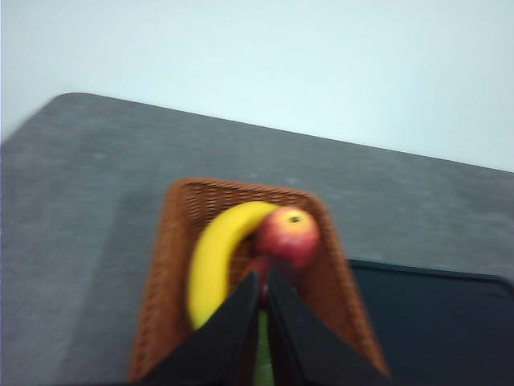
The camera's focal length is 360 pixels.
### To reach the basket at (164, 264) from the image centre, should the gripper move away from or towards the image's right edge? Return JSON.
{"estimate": "away from"}

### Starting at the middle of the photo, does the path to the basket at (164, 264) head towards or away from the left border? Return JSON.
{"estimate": "towards"}

